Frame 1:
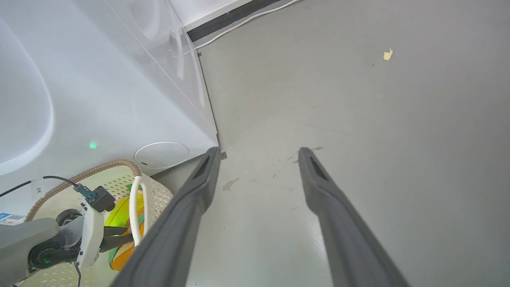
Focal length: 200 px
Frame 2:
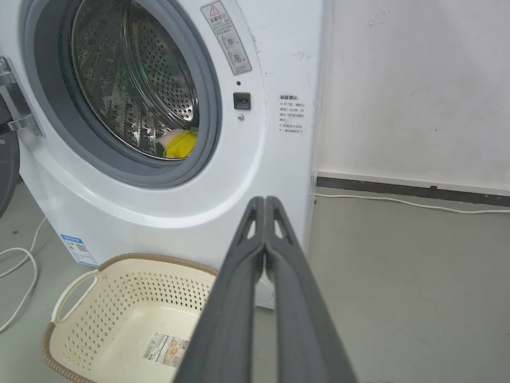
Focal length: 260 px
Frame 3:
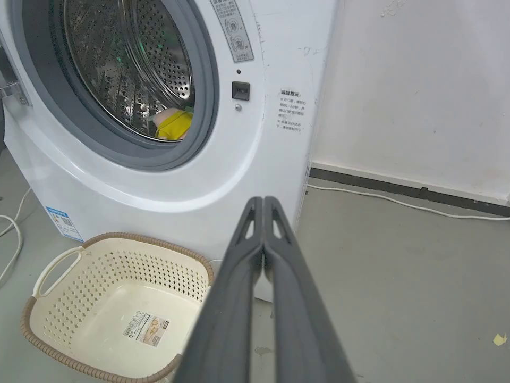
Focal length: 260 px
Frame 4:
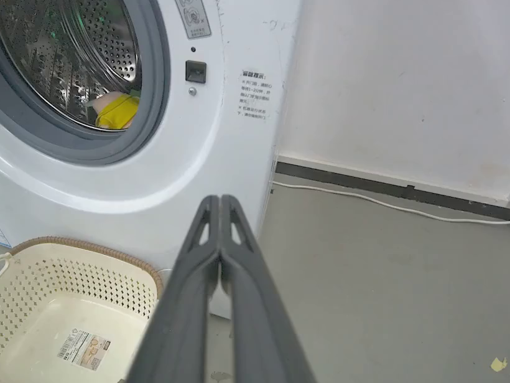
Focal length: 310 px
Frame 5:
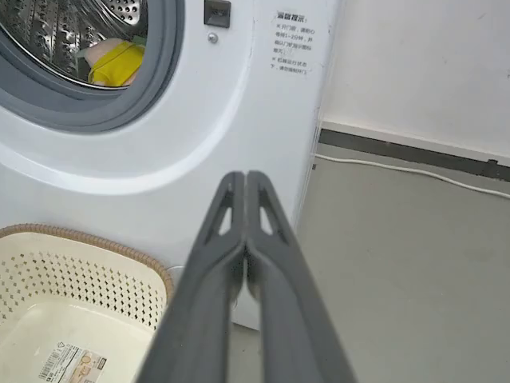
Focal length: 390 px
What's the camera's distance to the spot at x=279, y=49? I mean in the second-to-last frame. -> 27.6 centimetres
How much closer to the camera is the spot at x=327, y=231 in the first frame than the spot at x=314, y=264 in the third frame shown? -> 63.2 centimetres
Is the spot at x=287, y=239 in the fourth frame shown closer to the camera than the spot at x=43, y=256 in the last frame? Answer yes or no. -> no
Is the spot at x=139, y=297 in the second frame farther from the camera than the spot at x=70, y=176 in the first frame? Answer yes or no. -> yes
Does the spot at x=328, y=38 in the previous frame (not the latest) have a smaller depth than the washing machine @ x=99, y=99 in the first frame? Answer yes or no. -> no
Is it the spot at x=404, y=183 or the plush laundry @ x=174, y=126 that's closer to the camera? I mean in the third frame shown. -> the plush laundry @ x=174, y=126
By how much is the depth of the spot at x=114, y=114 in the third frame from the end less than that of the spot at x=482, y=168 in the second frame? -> 25.4 centimetres
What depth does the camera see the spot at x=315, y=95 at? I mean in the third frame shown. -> 28.4 centimetres
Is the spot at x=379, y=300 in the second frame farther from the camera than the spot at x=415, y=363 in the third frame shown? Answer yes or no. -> yes
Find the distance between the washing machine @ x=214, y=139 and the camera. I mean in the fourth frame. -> 34.5 centimetres
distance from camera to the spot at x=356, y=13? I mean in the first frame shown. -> 60.4 centimetres
